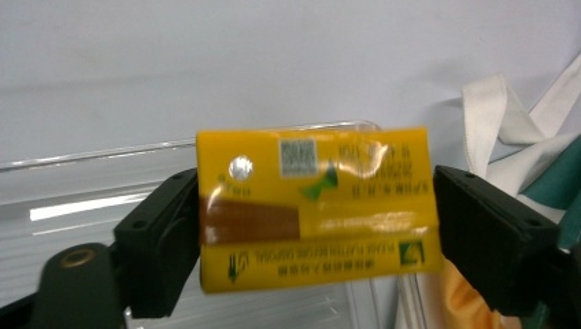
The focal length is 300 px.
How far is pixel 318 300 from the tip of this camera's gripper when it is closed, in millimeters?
107

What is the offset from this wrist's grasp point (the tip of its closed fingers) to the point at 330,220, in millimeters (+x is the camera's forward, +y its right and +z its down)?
(-46, 0, 5)

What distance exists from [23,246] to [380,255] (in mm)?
187

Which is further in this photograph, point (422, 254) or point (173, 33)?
point (173, 33)

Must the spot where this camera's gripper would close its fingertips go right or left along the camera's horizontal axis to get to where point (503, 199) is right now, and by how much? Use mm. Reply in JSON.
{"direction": "right", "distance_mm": 42}

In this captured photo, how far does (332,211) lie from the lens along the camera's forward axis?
68mm

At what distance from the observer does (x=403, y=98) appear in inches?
8.58

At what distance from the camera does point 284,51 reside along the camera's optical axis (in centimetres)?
20.3

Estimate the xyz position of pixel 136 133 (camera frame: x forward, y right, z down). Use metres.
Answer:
(0.177, -0.092, -0.019)

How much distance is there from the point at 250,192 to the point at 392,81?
7.29 inches

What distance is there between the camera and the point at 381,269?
0.224 ft

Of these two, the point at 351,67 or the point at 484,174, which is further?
the point at 351,67

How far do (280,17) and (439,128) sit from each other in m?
0.141

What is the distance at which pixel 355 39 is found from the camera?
216 mm

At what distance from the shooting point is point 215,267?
6.5 cm

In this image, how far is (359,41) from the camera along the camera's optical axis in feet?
0.709

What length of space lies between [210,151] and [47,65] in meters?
0.169

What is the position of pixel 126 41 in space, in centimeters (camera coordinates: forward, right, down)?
(18.2, -10.1, -7.6)

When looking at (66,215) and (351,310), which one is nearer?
(66,215)

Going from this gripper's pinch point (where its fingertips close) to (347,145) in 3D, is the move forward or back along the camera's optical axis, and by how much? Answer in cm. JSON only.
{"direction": "back", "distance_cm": 4.2}

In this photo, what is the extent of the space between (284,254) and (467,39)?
25.4 centimetres

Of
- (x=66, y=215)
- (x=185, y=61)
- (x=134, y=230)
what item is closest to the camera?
(x=134, y=230)

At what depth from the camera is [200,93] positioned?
0.615ft

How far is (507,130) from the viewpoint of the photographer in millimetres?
228

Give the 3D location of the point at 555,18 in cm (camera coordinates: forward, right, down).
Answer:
(25.8, 23.1, -12.7)

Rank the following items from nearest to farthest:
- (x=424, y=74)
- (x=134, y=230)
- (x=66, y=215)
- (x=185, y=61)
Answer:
(x=134, y=230), (x=66, y=215), (x=185, y=61), (x=424, y=74)

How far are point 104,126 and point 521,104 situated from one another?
0.293 meters
